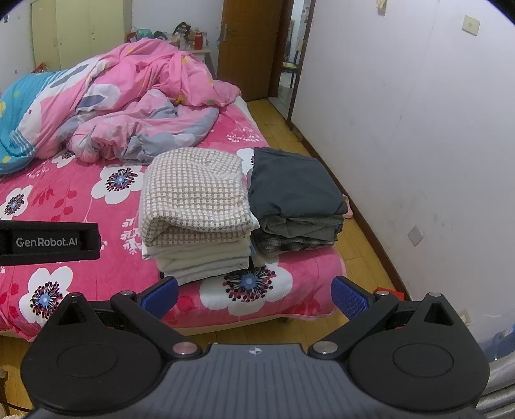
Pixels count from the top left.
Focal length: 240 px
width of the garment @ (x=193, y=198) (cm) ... 22
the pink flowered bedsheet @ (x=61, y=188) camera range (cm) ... 73
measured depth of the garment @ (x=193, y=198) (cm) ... 47
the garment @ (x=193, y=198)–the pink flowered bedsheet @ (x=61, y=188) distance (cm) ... 73
